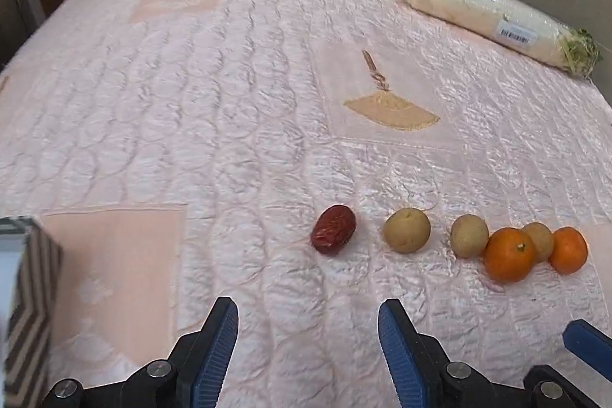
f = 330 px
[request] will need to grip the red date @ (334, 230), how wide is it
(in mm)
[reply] ~19mm
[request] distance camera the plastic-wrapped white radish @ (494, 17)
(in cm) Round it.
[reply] ~29cm
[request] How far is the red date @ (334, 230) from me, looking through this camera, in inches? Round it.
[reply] ~6in
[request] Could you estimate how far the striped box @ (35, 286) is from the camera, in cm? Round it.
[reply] ~12cm
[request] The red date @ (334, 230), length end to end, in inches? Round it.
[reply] ~1in
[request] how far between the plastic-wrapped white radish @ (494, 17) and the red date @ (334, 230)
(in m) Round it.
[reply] ~0.36m
